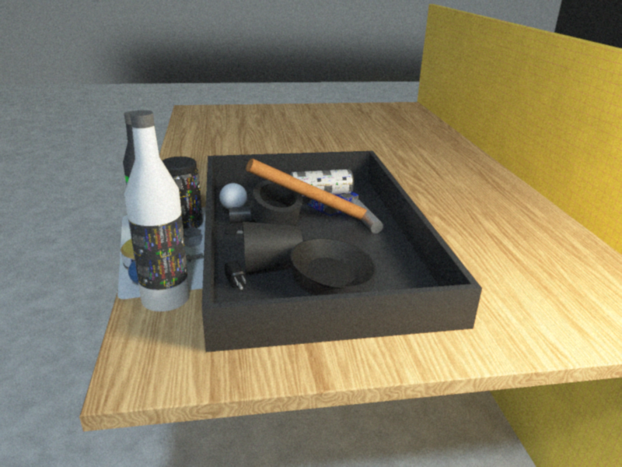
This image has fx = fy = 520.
Query: Along the viewing direction, how far away is the cup at (x=268, y=245) (cm)? Round it. Say it as you would aloud.
Result: Eighty-six centimetres.
Query: As seen in the photo, which lies farther from the camera: the charger at (x=235, y=274) or the hammer at (x=316, y=194)?
Result: The hammer.
Query: From this vantage point, how far off is the spot at pixel (x=299, y=144) (cm)? Round it. Say it as you would aloud.
Result: One hundred fifty-three centimetres.
